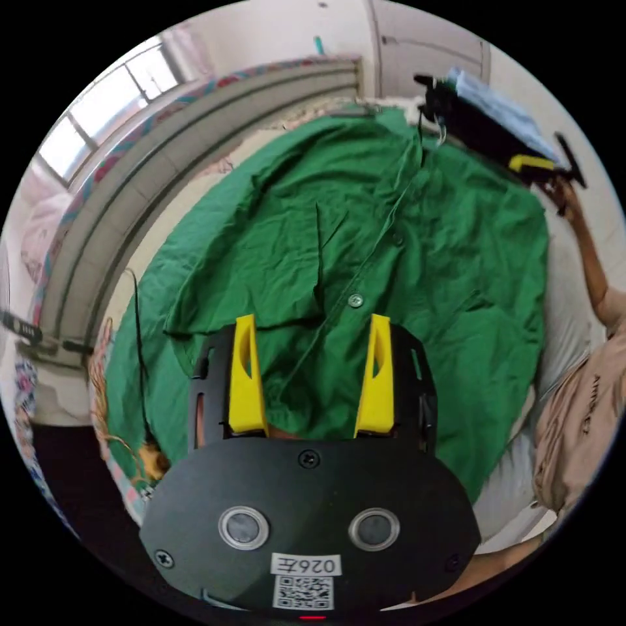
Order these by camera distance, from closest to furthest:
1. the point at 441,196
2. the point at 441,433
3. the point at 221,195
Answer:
the point at 441,433 → the point at 441,196 → the point at 221,195

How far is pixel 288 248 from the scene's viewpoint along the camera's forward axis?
0.851 feet

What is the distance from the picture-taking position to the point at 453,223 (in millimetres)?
227

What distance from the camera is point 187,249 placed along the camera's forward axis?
1.001 feet

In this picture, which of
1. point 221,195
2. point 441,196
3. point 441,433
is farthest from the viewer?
point 221,195

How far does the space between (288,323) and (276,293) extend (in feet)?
0.151

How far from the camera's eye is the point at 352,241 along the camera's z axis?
248 millimetres

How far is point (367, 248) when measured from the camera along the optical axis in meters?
0.238

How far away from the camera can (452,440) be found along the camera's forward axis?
0.131 meters

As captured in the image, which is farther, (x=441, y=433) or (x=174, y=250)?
(x=174, y=250)

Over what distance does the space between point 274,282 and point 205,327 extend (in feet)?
0.388

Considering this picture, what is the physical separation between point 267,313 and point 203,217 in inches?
11.75

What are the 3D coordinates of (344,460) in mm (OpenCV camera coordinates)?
(9, 43, 45)

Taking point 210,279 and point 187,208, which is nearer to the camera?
point 210,279

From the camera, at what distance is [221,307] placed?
240 mm

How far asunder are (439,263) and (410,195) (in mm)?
131

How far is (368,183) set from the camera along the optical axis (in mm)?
270

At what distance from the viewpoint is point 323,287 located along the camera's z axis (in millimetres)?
233

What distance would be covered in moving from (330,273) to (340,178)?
206 mm

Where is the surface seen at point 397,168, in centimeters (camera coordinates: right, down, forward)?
(16.5, -30.2, 27.2)

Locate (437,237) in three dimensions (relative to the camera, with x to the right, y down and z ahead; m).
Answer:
(0.185, -0.124, 0.226)

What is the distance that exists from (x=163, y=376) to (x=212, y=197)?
40.6cm

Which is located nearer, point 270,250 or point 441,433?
point 441,433
